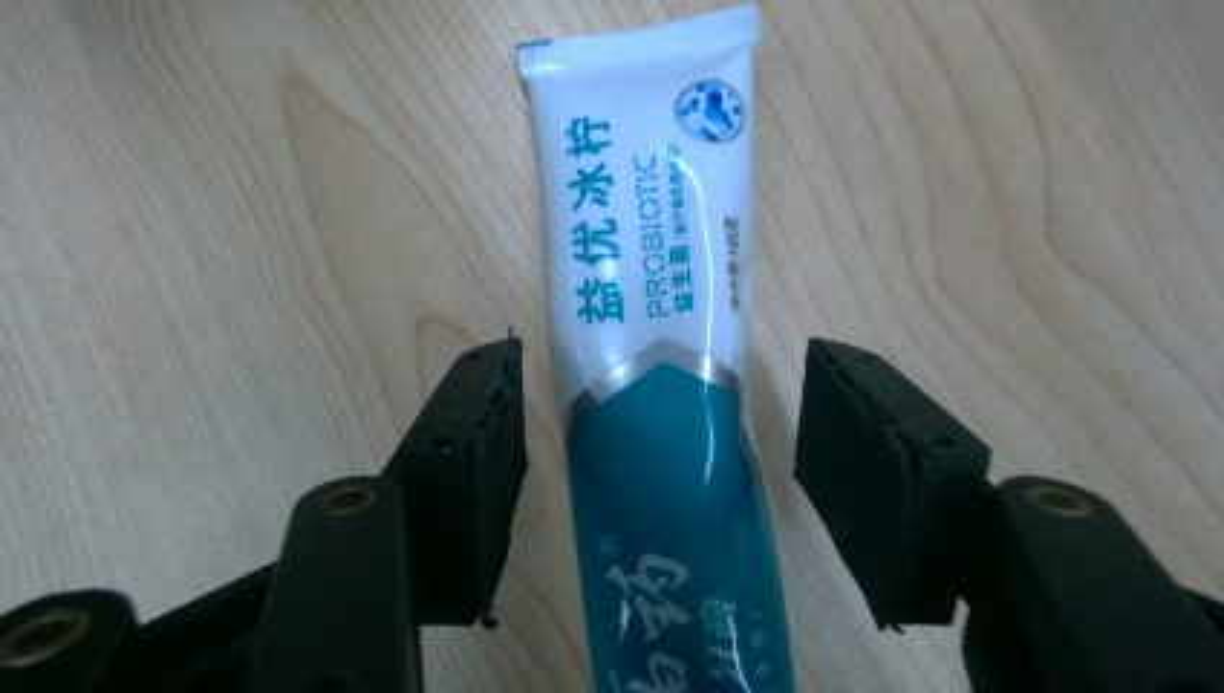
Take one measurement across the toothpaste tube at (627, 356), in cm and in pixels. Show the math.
True size ~ 3.2 cm
Edge pixels: (554, 360), (744, 350)
Size in the image = sqrt((744 - 554)**2 + (360 - 350)**2) = 190 px
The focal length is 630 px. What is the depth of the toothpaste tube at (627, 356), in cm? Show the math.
Depth = focal length * true size / size in the image = 630 * 3.2 / 190 = 10.6 cm
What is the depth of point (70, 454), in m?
0.117
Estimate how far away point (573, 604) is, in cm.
11.7
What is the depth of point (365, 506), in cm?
6.5
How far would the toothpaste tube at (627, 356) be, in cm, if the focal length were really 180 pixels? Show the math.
Depth = focal length * true size / size in the image = 180 * 3.2 / 190 = 3.0 cm
